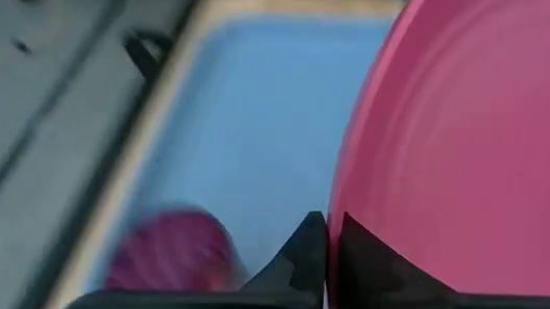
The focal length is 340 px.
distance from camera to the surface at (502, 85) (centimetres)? 12.4
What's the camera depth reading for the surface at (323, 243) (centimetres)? 8.0
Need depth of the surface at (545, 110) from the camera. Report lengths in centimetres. 12.8
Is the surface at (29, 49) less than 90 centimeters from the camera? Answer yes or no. No
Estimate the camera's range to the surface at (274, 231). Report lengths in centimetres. 35.1
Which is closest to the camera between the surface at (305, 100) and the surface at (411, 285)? surface at (411, 285)
